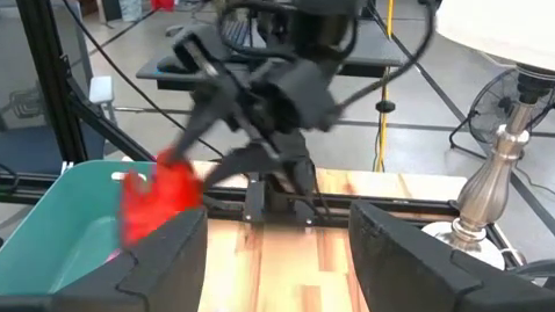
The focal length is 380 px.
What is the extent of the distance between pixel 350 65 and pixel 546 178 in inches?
79.10

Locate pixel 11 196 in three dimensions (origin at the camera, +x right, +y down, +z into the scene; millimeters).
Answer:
(-524, 80, 694)

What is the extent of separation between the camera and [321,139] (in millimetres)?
2671

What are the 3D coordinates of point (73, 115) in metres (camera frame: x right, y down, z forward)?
(-0.332, -0.066, 0.583)

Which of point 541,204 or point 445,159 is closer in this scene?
point 541,204

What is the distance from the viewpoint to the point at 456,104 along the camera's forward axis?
3.252m

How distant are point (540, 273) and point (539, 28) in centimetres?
40.6

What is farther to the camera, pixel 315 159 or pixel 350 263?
pixel 315 159

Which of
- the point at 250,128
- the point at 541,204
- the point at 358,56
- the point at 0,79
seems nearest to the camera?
the point at 250,128

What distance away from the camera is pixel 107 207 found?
648mm

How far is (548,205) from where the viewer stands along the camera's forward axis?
2191mm

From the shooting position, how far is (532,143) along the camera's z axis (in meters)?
2.790

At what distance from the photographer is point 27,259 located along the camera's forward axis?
0.483m

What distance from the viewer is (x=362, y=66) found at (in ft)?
3.529

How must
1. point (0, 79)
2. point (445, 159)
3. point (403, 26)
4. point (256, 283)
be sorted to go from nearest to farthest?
point (256, 283)
point (0, 79)
point (445, 159)
point (403, 26)

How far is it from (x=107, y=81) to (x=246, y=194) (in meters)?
1.170

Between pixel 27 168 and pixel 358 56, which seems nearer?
pixel 358 56

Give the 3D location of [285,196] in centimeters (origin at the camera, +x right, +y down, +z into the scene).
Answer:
(1.1, 7.1, 66.2)

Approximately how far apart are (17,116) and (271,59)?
1855 millimetres

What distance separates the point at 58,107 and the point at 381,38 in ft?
3.339

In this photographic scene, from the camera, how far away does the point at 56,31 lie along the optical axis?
519 millimetres

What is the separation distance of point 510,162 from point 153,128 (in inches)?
98.49

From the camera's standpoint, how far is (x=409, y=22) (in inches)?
218.26
